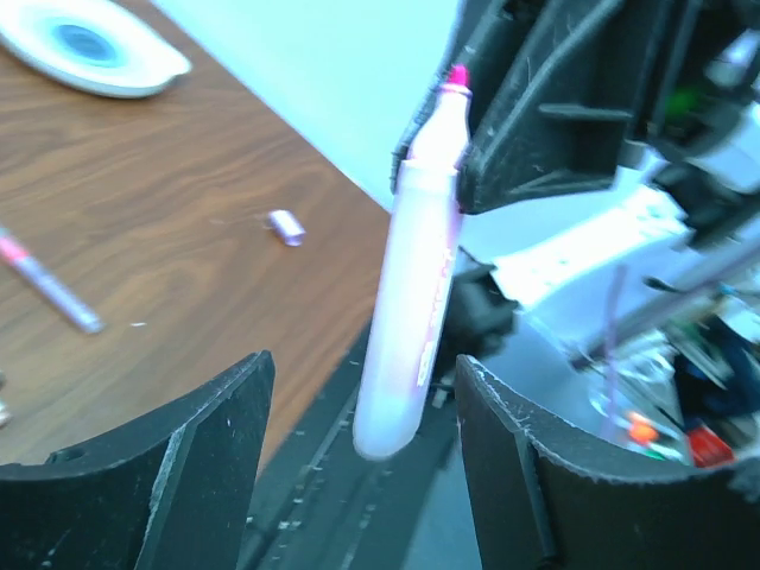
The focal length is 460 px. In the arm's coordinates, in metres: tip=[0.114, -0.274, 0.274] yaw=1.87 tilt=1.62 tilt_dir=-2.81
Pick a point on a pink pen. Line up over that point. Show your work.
Pink pen: at (425, 220)
Going straight down, the gripper lands at: (157, 562)
Error right in the picture ≈ -0.016 m, after correcting for the viewing angle (in raw pixels, the point is right of the landing spot)
Error up in the picture ≈ 0.001 m
Picture right, in the arm's axes = (cos(yaw), sin(yaw)) = (cos(1.87), sin(1.87)) = (-0.295, 0.956)
Picture up, in the arm's axes = (-sin(yaw), cos(yaw)) = (-0.956, -0.295)
Move = error right × picture right + error up × picture up = -0.016 × (-0.295, 0.956) + 0.001 × (-0.956, -0.295) = (0.004, -0.016) m
New position = tip + move = (0.114, -0.274) + (0.004, -0.016) = (0.118, -0.290) m
Length of the move = √(0.004² + (-0.016)²) = 0.016 m
Lined up before moving (within 0.02 m)? 0.016 < 0.02, so yes
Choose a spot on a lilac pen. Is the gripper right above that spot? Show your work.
Lilac pen: at (14, 254)
Going straight down, the gripper lands at: (157, 562)
Error right in the picture ≈ -0.176 m
Error up in the picture ≈ 0.187 m
Picture right, in the arm's axes = (cos(yaw), sin(yaw)) = (cos(1.87), sin(1.87)) = (-0.295, 0.956)
Picture up, in the arm's axes = (-sin(yaw), cos(yaw)) = (-0.956, -0.295)
Move = error right × picture right + error up × picture up = -0.176 × (-0.295, 0.956) + 0.187 × (-0.956, -0.295) = (-0.127, -0.223) m
New position = tip + move = (0.114, -0.274) + (-0.127, -0.223) = (-0.013, -0.497) m
Length of the move = √((-0.127)² + (-0.223)²) = 0.257 m
Lined up (within 0.02 m)? 0.257 ≥ 0.02, so no
